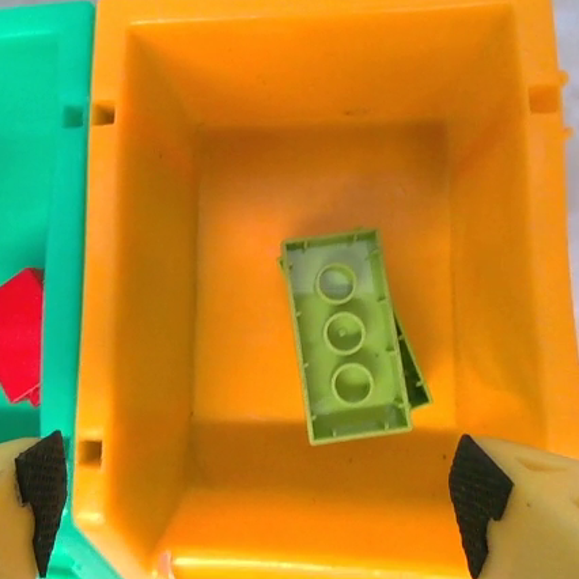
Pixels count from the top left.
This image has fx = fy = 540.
Does nudging the red lego at x=10, y=330 on its left side, as the camera sees it, move it closer or farther, relative to the light green lego at x=347, y=340? closer
Which side of the light green lego at x=347, y=340 would I tap, left or right as seen in the image, to move it closer to the red lego at x=10, y=330? right
